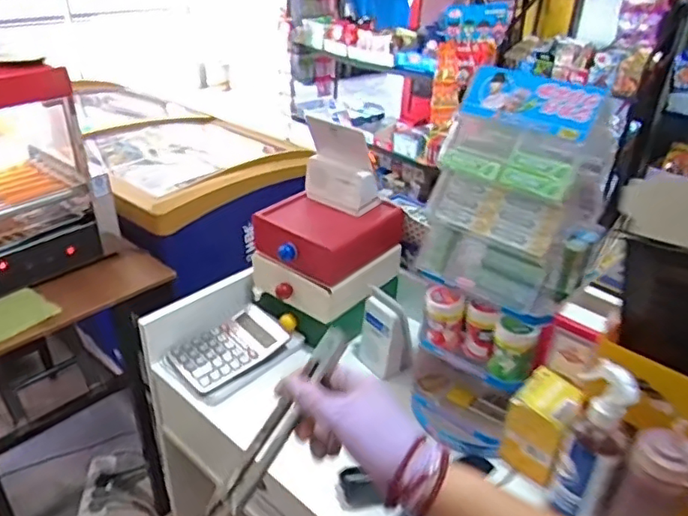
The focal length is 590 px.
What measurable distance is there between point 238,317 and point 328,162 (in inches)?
12.53

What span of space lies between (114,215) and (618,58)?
1.737m

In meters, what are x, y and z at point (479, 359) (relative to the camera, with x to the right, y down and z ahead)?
(0.187, 0.141, 0.822)

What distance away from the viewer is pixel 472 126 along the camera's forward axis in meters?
0.709

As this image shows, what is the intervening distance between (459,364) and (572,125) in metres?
0.359

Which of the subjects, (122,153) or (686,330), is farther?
(122,153)

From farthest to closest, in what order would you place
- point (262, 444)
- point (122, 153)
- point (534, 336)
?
point (122, 153) → point (534, 336) → point (262, 444)

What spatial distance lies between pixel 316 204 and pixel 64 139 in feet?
2.077

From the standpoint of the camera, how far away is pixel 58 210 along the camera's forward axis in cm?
137.7

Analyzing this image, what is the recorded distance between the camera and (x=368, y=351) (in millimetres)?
982

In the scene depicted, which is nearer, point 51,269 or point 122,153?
point 51,269

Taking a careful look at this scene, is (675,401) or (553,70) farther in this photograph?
(553,70)

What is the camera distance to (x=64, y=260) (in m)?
1.345

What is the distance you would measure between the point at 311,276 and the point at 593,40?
1975mm

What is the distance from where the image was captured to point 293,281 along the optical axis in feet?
3.346

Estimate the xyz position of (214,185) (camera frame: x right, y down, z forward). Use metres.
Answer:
(-0.311, -0.175, 1.432)

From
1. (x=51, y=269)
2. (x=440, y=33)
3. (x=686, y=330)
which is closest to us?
(x=686, y=330)

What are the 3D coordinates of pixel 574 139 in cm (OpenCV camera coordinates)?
(25.3, -13.0, 65.1)

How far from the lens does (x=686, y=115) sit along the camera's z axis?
2.131 m

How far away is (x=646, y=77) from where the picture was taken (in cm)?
208.4

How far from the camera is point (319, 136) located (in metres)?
1.007

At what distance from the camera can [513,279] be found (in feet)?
2.331

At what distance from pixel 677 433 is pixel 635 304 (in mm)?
128
